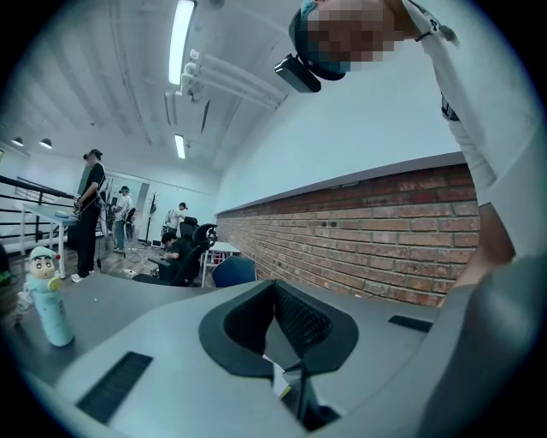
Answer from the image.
Query: depth of the point at (162, 250)
Result: about 3.33 m
Query: Check whether the distance from the camera to the point at (278, 264) is below 0.5 m.
Result: no
Query: Measure the straight-line distance from the point at (249, 251) to the point at (251, 109).
Result: about 2.52 m
Query: For my depth test, please say which of the point at (249, 251) and the point at (301, 186) is the farther object.
Result: the point at (249, 251)
Query: The point at (239, 137) — depth?
Result: about 2.84 m
Query: Give me the direct distance from the point at (239, 137) to the point at (301, 186).
Result: about 2.82 m
